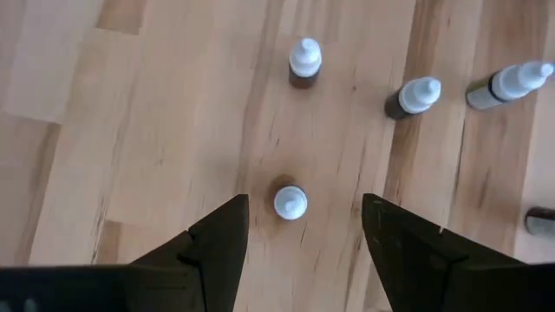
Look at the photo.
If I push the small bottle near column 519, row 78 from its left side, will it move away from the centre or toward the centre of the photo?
away from the centre

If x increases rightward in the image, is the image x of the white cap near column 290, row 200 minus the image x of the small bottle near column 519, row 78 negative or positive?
negative

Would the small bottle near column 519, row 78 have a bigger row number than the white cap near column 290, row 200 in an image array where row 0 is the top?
no

